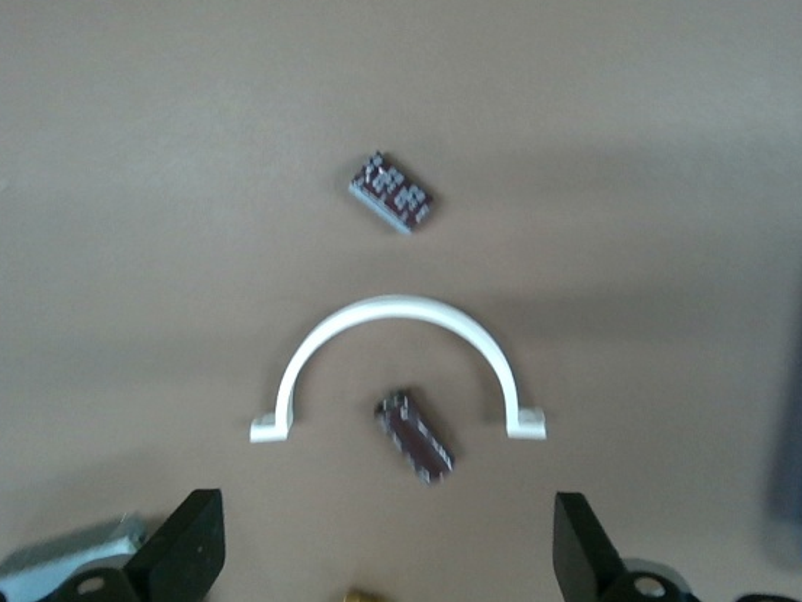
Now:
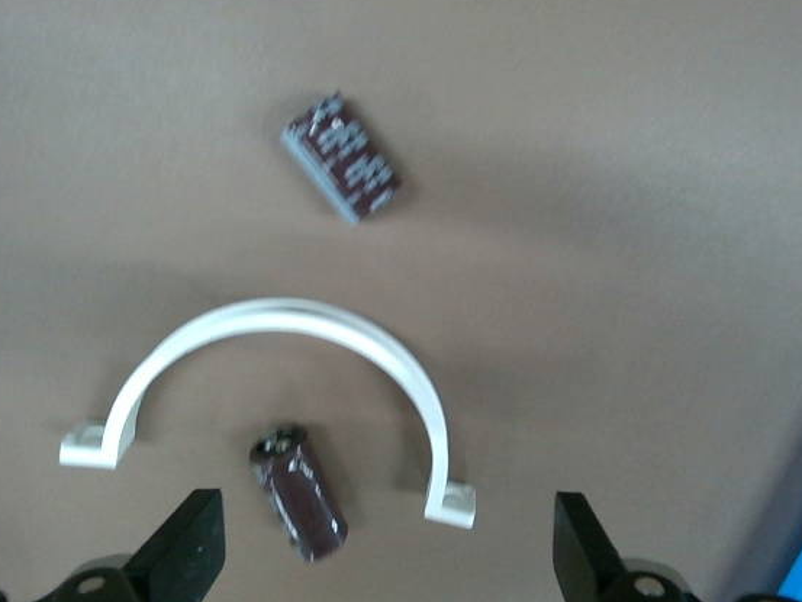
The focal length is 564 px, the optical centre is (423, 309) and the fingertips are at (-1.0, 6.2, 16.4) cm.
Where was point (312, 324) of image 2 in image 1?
[396, 309]
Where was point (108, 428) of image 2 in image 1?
[277, 412]
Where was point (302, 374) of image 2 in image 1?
[397, 348]
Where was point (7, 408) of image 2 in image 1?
[210, 415]
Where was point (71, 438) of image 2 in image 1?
[256, 422]
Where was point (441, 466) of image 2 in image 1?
[511, 396]
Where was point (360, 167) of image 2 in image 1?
[403, 195]
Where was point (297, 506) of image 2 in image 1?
[414, 444]
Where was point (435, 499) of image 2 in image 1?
[512, 422]
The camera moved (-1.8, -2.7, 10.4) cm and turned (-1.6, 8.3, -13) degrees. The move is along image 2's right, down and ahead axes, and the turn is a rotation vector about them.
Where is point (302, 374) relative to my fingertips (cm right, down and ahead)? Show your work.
Same point in image 1: (397, 348)
Lens distortion: small
Without the rotation = (397, 348) rotated by (1.6, -8.3, 13) degrees = (308, 317)
Disparity in y = 317 − 374 = -57 px
Pixels from centre = 317 − 309 = 8 px
Depth = (focal length × move down − pixels from centre × move ahead) / disparity = (564 × (-2.7) − 8 × 10.4) / (-57) = (-1522.8 − 83.2) / (-57) = -1606 / (-57) = 28.2 cm
Right of the camera = (x − centre x) × depth / focal length = (302 − 423) × 28.2 / 564 = -6.0 cm
Down from the camera = (y − centre y) × depth / focal length = (374 − 309) × 28.2 / 564 = 3.2 cm
From the fingertips = (right, down, depth) − fingertips = (-6.0, 3.2, 28.2) − (-1.0, 6.2, 16.4) = (-5.0, -3.0, 11.8) cm
Between the fingers? no
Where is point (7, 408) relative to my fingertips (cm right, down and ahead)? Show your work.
Same point in image 1: (210, 415)
Lens distortion: small
Without the rotation = (210, 415) rotated by (1.6, -8.3, 13) degrees = (94, 342)
Disparity in x = 94 − 7 = 87 px
Pixels from centre = 94 − 423 = -329 px
Depth = (focal length × move right − pixels from centre × move ahead) / disparity = (564 × (-1.8) − (-329) × 10.4) / 87 = (-1015.2 − (-3421.6)) / 87 = 2406.4 / 87 = 27.7 cm
Right of the camera ≈ -20.7 cm
Down from the camera ≈ 4.9 cm
From the fingertips = (right, down, depth) − fingertips = (-20.7, 4.9, 27.7) − (-1.0, 6.2, 16.4) = (-19.7, -1.3, 11.3) cm
Between the fingers? no
